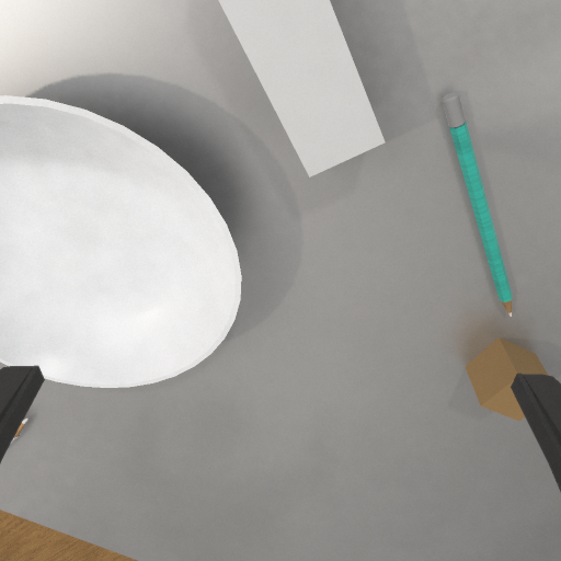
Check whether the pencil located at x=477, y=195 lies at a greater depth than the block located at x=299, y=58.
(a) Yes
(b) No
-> a
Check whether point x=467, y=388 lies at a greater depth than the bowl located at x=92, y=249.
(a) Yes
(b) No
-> a
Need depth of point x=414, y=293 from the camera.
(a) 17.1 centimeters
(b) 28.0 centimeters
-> b
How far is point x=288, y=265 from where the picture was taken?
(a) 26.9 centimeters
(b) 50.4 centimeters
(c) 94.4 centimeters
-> a
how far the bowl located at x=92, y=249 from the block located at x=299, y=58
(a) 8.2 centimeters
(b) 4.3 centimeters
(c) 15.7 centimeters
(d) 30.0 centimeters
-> c
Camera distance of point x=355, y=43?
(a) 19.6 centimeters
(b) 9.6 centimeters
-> a
